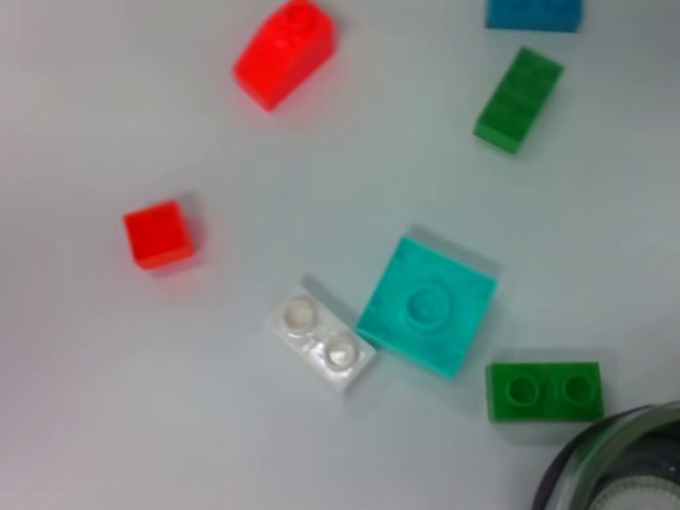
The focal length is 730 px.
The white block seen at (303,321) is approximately 0.015 meters in width.
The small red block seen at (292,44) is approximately 0.022 meters in width.
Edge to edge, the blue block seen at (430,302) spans 0.033 meters.
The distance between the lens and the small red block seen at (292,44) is 0.238 meters.
